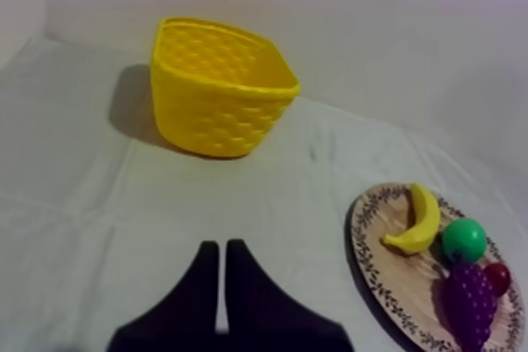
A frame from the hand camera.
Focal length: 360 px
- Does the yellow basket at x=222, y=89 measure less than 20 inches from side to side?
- Yes
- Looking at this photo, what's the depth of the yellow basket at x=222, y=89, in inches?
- The depth is 15.3 inches.
